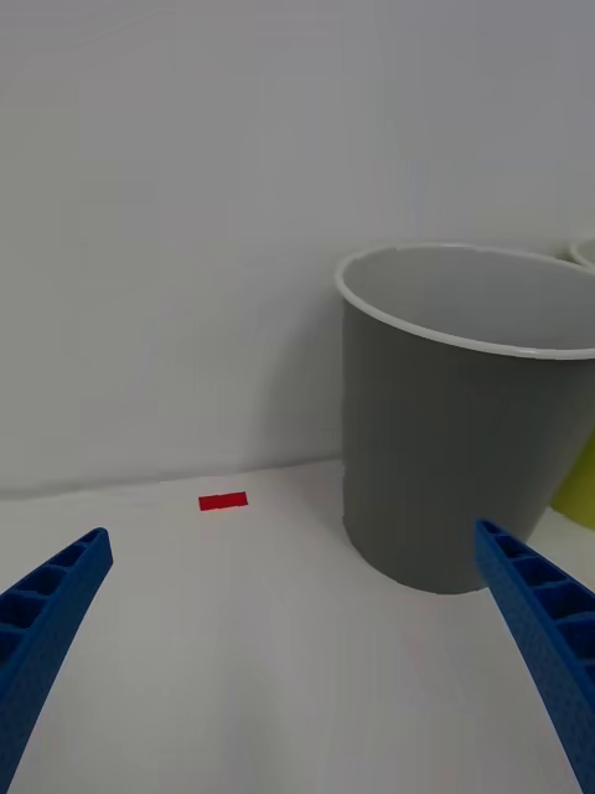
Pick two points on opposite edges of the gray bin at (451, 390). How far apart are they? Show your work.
Real size ~ 28.2 cm
Edges: (465, 246), (465, 591)
Apparent size = 591 - 246 = 345 px
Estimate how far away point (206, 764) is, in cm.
28.3
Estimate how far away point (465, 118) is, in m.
0.375
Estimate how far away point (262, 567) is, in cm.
40.8
